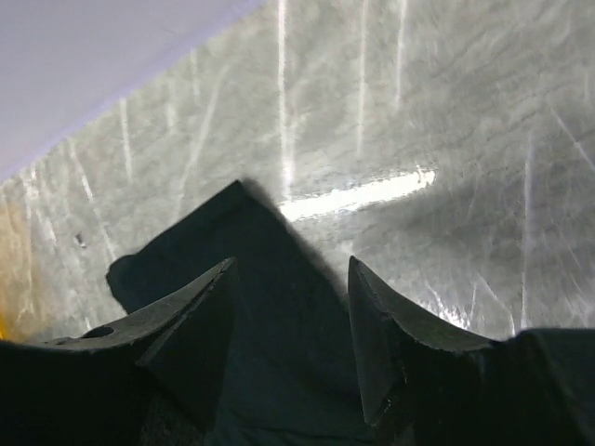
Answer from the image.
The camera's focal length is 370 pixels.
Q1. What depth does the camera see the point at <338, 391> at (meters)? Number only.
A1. 0.200

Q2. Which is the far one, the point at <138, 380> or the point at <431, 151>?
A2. point at <431, 151>

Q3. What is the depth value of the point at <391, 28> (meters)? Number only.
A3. 0.151

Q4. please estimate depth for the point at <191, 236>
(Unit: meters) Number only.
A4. 0.238

